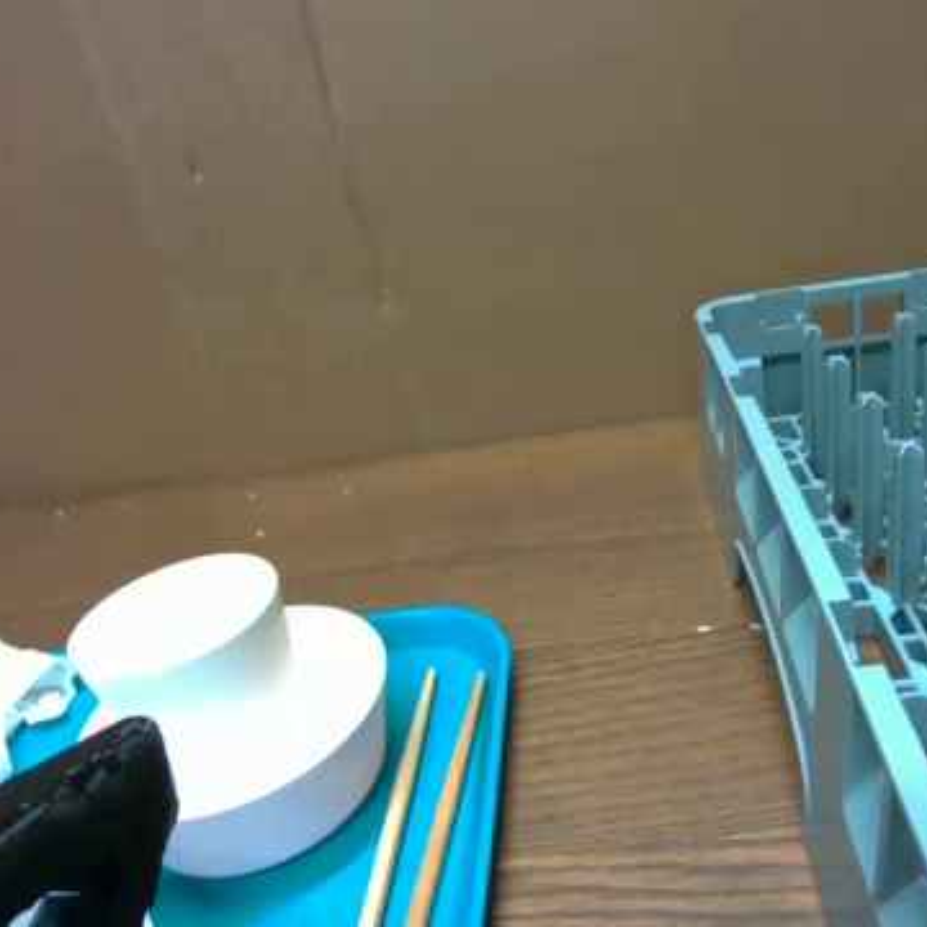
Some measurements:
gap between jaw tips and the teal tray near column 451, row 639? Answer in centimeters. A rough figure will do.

33 cm

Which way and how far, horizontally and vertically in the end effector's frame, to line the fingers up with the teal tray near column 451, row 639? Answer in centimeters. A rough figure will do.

left: 6 cm, then down: 18 cm

